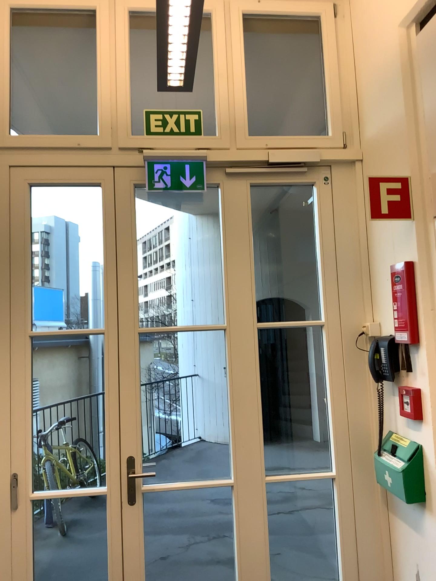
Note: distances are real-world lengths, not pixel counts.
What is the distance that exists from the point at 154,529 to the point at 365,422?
8.26 feet

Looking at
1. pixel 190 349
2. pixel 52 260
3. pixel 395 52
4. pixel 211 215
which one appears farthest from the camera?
pixel 190 349

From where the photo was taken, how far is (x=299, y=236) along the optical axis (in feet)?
13.9

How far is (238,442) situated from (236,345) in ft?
1.63

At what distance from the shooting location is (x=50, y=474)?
3678 millimetres

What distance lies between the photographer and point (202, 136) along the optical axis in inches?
101

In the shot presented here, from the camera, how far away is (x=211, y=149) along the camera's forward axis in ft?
8.34

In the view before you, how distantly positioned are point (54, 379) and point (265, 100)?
2.87m

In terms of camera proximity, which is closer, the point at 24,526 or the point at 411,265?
the point at 411,265

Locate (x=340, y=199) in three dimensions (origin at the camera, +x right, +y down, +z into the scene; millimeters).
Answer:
(671, -459, 2631)

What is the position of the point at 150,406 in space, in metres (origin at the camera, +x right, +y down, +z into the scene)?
(-0.67, 1.21, 4.82)

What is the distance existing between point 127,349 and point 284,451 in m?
2.54

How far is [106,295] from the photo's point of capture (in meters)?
2.48

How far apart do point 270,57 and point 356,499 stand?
9.24 ft

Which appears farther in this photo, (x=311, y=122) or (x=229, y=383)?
(x=311, y=122)

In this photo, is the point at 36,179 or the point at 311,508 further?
the point at 311,508

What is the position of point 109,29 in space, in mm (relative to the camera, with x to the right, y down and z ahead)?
(-573, -1352, 2570)

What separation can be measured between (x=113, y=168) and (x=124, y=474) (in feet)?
5.10

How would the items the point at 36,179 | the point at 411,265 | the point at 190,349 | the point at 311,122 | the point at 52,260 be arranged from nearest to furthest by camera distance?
the point at 411,265 → the point at 36,179 → the point at 311,122 → the point at 52,260 → the point at 190,349

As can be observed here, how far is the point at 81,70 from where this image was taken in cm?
336

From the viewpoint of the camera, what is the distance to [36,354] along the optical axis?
4.01 metres

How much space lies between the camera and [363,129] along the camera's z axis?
8.39ft

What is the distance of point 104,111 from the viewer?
8.52ft
